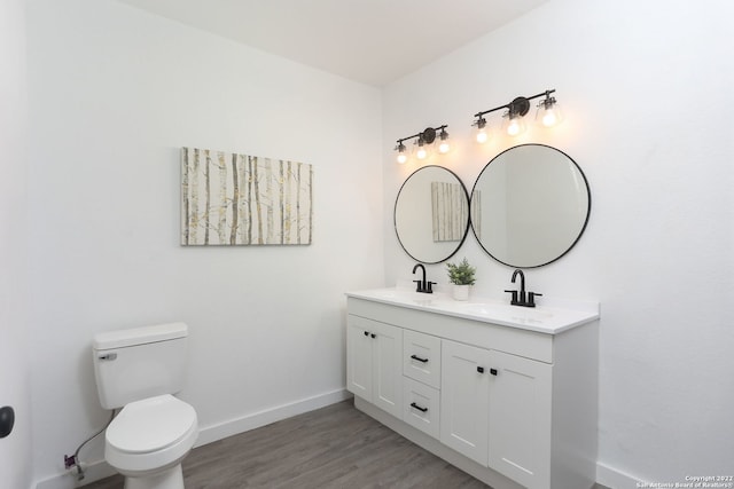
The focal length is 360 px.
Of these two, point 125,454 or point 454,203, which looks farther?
point 454,203

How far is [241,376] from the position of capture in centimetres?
245

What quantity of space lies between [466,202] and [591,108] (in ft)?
2.92

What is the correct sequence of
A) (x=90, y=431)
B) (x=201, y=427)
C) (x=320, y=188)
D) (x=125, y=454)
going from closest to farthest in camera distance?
(x=125, y=454) → (x=90, y=431) → (x=201, y=427) → (x=320, y=188)

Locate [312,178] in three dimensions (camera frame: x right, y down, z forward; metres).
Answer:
(-0.42, -0.51, 2.77)

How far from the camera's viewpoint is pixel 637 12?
1.75 m

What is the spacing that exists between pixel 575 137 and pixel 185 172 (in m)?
2.26

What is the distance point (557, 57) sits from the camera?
204 cm

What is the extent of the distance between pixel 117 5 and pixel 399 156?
6.59ft

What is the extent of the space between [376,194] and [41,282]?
2.28 meters

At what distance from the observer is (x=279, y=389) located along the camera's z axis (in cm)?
261

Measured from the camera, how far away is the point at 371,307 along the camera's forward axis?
2.55 metres

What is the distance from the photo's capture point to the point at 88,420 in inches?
76.0

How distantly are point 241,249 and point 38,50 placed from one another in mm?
1429

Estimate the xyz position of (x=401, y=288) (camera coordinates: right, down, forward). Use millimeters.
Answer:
(291, 363, 3023)

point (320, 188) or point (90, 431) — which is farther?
point (320, 188)

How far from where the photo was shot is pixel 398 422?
240 cm

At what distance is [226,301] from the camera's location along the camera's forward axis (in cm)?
239

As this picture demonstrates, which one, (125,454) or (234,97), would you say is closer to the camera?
(125,454)

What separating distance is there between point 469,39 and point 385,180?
123 centimetres

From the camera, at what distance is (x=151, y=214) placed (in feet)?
6.99

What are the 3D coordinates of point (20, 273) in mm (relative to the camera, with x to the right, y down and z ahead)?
(-1530, 126, 1601)

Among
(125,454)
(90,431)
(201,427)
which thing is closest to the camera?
(125,454)
